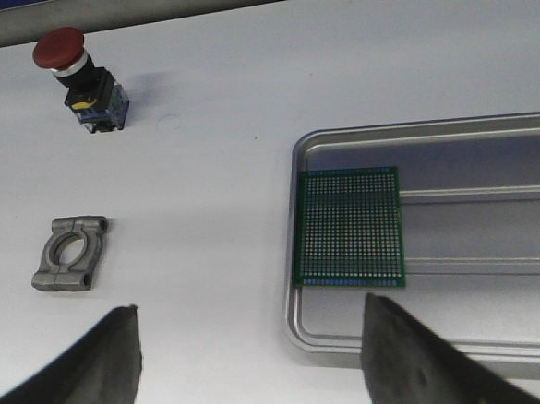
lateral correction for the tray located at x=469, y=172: Right: 5.2 inches.
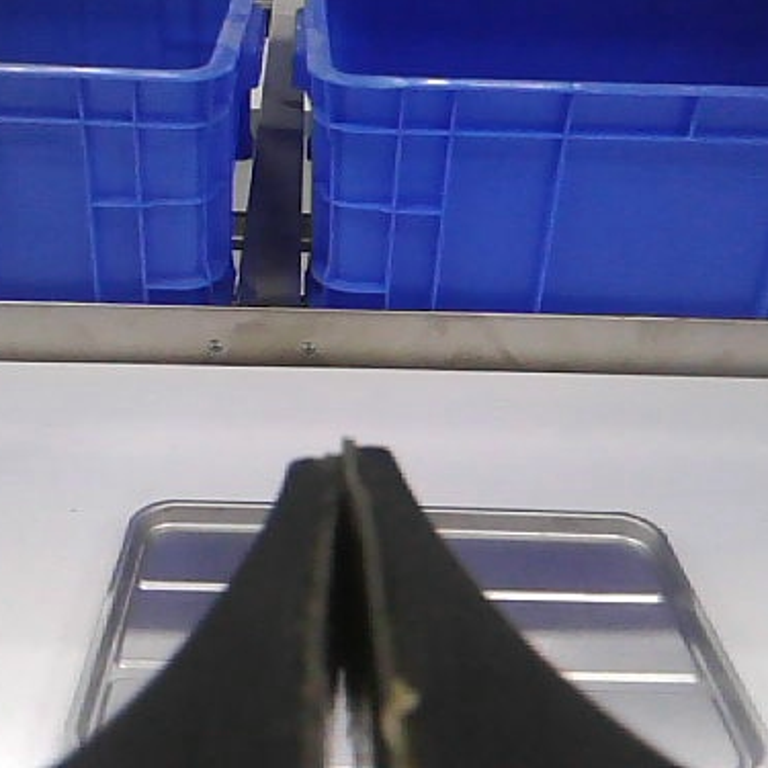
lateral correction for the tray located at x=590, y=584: Right: 4.2 inches.
